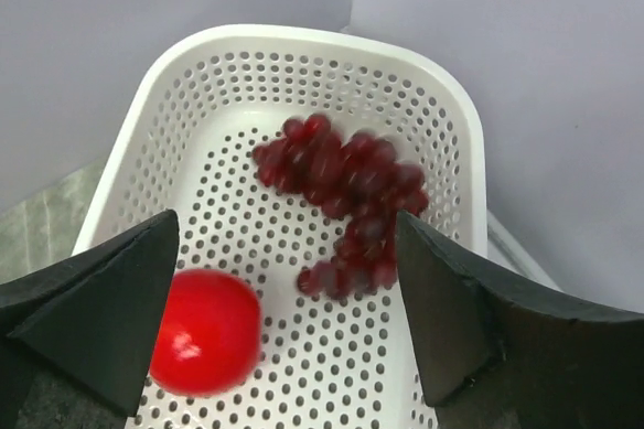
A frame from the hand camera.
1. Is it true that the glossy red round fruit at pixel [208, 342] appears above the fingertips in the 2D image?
no
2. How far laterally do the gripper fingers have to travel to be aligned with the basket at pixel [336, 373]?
32 mm to the right
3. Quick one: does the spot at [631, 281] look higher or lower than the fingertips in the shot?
lower
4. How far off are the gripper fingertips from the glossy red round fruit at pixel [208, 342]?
133 mm
